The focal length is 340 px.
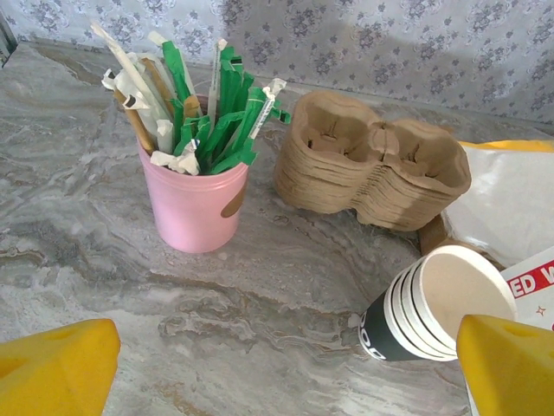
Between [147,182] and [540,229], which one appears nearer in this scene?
[147,182]

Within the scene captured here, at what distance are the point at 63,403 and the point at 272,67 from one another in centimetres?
62.4

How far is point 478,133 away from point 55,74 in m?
0.74

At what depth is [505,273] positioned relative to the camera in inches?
14.25

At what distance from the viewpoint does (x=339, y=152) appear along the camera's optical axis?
0.41 m

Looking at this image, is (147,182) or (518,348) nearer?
(518,348)

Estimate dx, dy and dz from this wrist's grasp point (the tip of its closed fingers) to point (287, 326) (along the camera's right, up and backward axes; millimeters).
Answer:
(6, -101, -298)

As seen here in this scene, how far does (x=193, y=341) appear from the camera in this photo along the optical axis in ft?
1.20

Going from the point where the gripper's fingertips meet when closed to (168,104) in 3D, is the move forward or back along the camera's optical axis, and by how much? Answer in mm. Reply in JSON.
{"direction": "forward", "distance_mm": 182}

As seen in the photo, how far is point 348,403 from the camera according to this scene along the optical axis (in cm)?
36.0

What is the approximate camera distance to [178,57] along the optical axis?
299 millimetres

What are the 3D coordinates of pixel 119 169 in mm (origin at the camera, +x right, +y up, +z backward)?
(-219, 53, -456)

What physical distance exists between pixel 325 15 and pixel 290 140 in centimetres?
30.2

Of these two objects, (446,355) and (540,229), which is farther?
(540,229)

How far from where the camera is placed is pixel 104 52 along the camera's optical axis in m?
0.57

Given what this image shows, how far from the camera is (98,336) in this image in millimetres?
85

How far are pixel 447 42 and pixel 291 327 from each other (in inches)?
21.25

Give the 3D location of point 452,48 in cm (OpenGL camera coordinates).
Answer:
(30.1, 28.0, -59.1)

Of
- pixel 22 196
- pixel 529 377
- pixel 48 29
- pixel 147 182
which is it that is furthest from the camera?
pixel 48 29

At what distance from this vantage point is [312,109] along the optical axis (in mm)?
403

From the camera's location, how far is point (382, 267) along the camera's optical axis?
1.493ft

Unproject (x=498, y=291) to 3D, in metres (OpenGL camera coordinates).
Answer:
(0.189, -0.072, -0.292)

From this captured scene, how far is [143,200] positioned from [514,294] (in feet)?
1.45

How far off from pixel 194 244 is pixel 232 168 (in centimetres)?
13.8

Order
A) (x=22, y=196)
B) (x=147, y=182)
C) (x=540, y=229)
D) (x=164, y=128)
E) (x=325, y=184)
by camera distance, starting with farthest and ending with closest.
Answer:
(x=540, y=229) > (x=22, y=196) > (x=325, y=184) > (x=147, y=182) > (x=164, y=128)

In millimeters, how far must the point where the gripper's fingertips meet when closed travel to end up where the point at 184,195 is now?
239

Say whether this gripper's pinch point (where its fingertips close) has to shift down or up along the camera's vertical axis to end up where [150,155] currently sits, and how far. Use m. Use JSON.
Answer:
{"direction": "up", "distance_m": 0.081}
